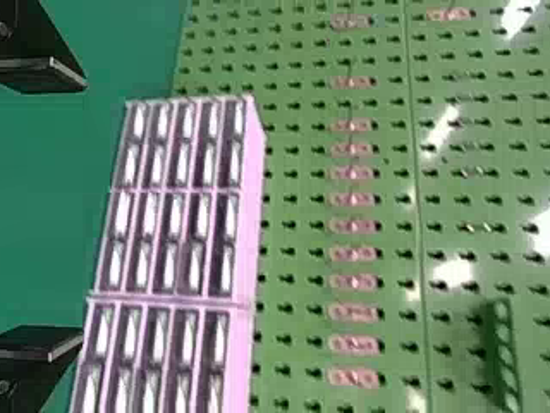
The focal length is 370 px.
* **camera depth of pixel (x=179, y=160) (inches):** 22
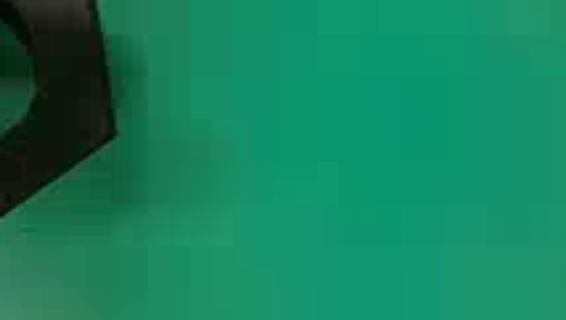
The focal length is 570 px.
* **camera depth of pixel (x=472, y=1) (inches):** 14
